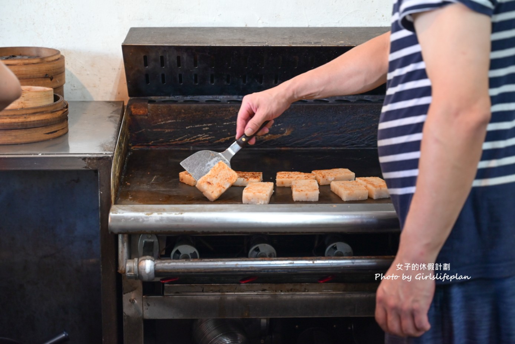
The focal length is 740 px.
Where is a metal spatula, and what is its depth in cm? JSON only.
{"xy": [213, 158], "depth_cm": 159.9}
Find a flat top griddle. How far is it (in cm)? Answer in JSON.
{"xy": [167, 188], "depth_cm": 156.5}
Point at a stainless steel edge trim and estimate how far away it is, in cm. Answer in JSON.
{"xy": [251, 218], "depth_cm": 143.0}
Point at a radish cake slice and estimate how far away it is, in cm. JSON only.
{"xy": [333, 175], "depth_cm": 160.9}
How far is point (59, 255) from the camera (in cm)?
193.2
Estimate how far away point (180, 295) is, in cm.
152.4
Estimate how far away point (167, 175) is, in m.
1.638
